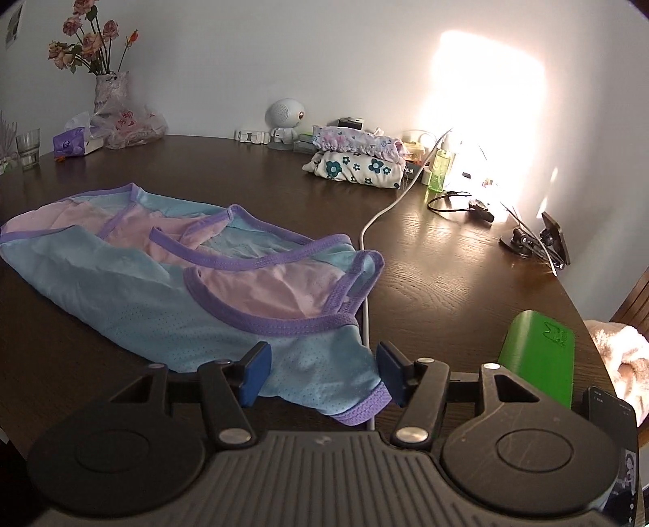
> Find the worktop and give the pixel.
(446, 276)
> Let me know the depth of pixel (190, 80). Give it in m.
0.715 m.
